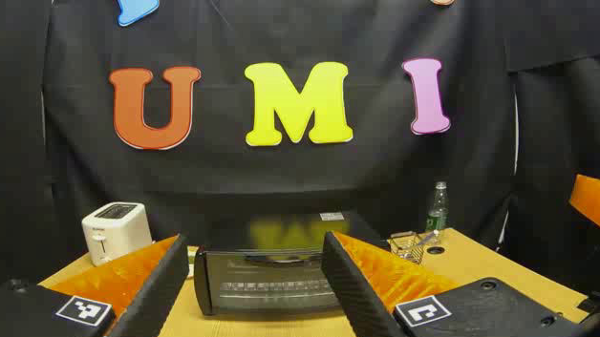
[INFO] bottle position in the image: x=437, y=207
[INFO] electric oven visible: yes
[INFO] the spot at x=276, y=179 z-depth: 91 cm
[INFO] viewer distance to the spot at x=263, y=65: 86 cm
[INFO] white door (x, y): not in the image
